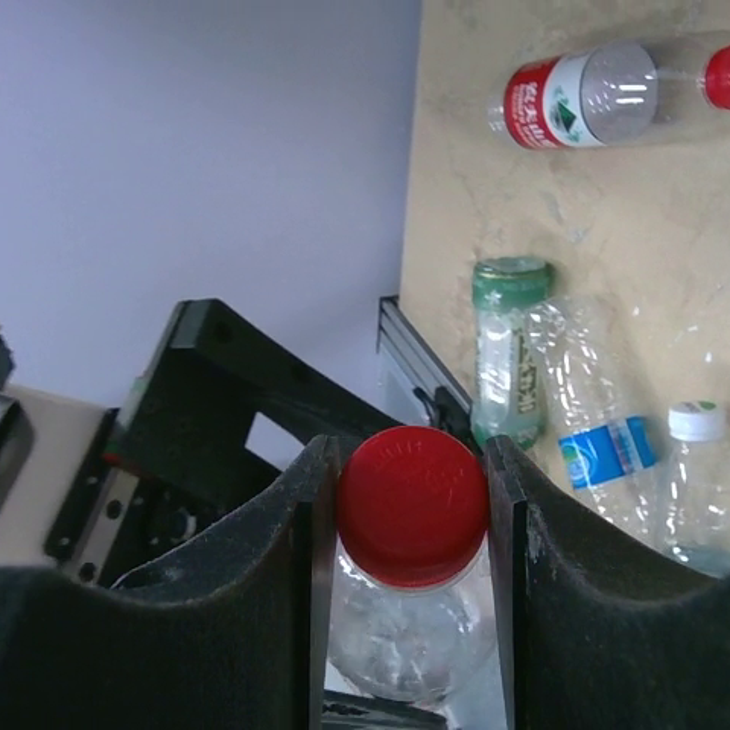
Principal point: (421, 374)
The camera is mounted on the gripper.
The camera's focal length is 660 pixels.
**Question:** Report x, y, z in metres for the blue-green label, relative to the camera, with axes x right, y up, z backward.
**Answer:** (0.134, -0.056, -0.470)

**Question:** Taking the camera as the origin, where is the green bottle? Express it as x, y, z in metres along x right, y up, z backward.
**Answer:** (0.073, 0.077, -0.543)

